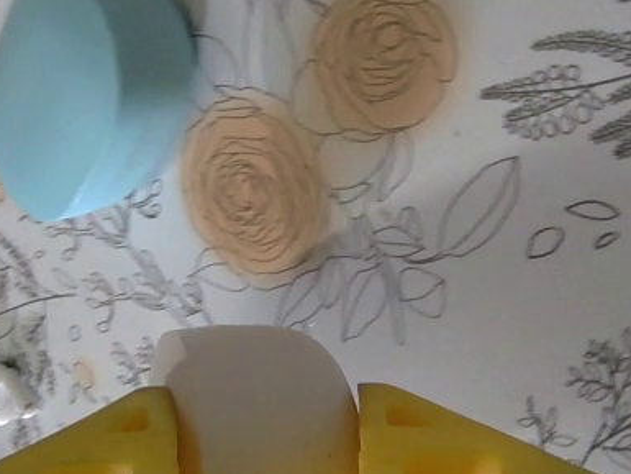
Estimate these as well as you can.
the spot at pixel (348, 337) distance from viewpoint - 13 centimeters
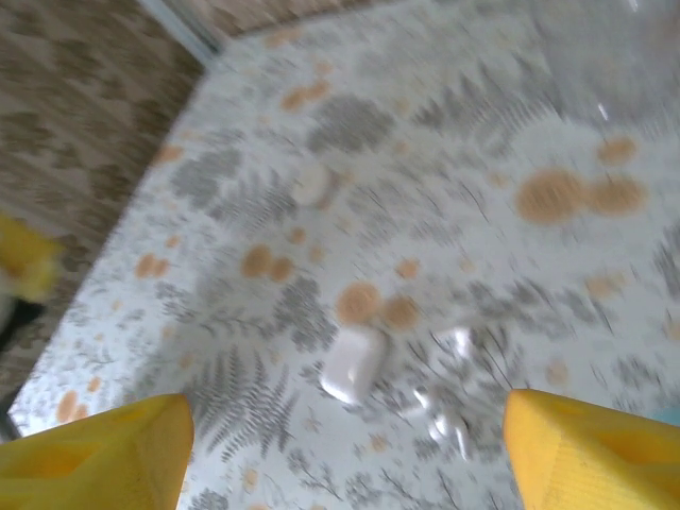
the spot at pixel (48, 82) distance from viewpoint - 64 centimeters
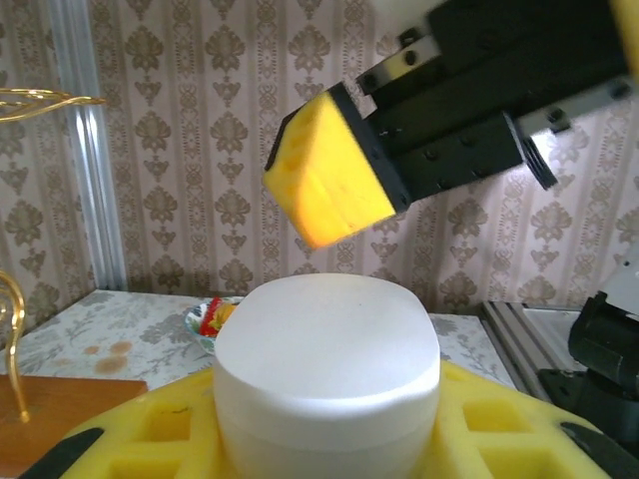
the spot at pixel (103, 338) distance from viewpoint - 58 centimeters
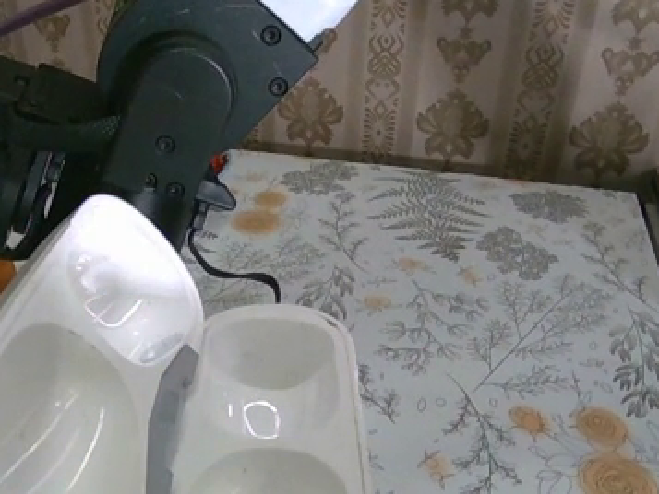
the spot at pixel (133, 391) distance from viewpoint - 7 centimeters
